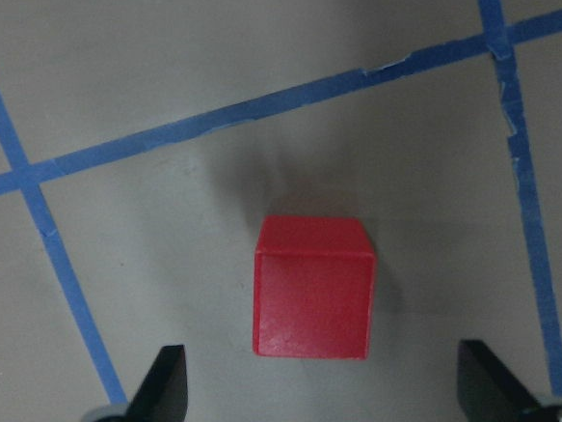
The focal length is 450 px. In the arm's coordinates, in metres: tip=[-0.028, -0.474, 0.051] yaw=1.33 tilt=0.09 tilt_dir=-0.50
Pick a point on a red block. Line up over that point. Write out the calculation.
Red block: pixel (313, 287)
Where the gripper would land: (315, 317)
Error right in the picture ≈ -0.001 m
Error up in the picture ≈ 0.013 m
Picture right, in the arm's axes = (cos(yaw), sin(yaw)) = (cos(1.33), sin(1.33)) = (0.238, 0.971)
Picture up, in the arm's axes = (-sin(yaw), cos(yaw)) = (-0.971, 0.238)
Move = error right · picture right + error up · picture up = -0.001 · (0.238, 0.971) + 0.013 · (-0.971, 0.238) = (-0.013, 0.002) m
Goal = tip + move = (-0.028, -0.474) + (-0.013, 0.002) = (-0.041, -0.472) m
Length of the move = √((-0.013)² + 0.002²) = 0.013 m
Lined up before the move (within 0.02 m)? 0.013 < 0.02, so yes
